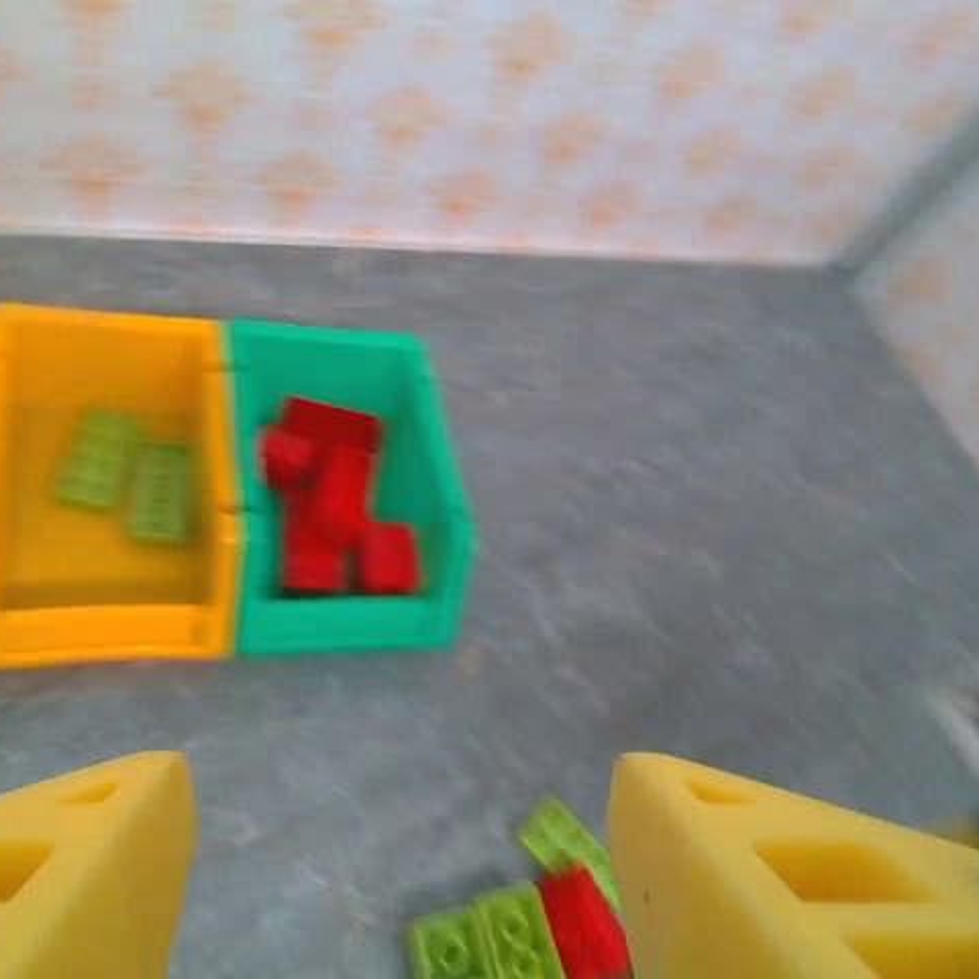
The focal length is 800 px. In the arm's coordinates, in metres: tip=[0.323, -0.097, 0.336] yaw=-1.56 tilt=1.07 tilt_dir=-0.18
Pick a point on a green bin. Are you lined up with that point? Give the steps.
Green bin: at (341, 619)
Spot straight below the gripper: (163, 956)
Offset right in the image ≈ 0.064 m
Offset up in the image ≈ 0.152 m
Image right, in the arm's axes = (cos(yaw), sin(yaw)) = (cos(-1.56), sin(-1.56)) = (0.011, -1.000)
Image up, in the arm's axes = (-sin(yaw), cos(yaw)) = (1.000, 0.011)
Move = offset right * image right + offset up * image up = 0.064 * (0.011, -1.000) + 0.152 * (1.000, 0.011) = (0.153, -0.062) m
Goal = tip + move = (0.323, -0.097) + (0.153, -0.062) = (0.476, -0.159) m
Distance to move = sqrt(0.153^2 + (-0.062)^2) = 0.165 m
Lined up (within 0.02 m)? 0.165 >= 0.02, so no
